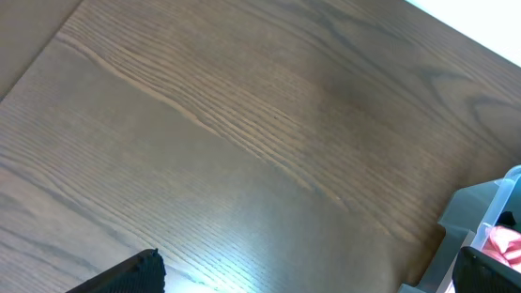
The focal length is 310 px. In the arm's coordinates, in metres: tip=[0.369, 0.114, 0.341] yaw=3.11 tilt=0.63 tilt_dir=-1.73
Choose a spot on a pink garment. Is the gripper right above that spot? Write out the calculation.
Pink garment: at (510, 246)
Going straight down, the gripper lands at: (277, 220)
Error right in the picture: about 0.258 m
Error up in the picture: about -0.023 m
Picture right, in the arm's axes = (cos(yaw), sin(yaw)) = (cos(3.11), sin(3.11)) = (-1.000, 0.032)
Picture up, in the arm's axes = (-sin(yaw), cos(yaw)) = (-0.032, -1.000)
Move = error right * picture right + error up * picture up = 0.258 * (-1.000, 0.032) + (-0.023) * (-0.032, -1.000) = (-0.257, 0.031) m
Target = tip + move = (0.369, 0.114) + (-0.257, 0.031) = (0.112, 0.145) m
Length of the move = sqrt((-0.257)^2 + 0.031^2) = 0.259 m
Lined up (within 0.02 m)? 0.259 >= 0.02, so no
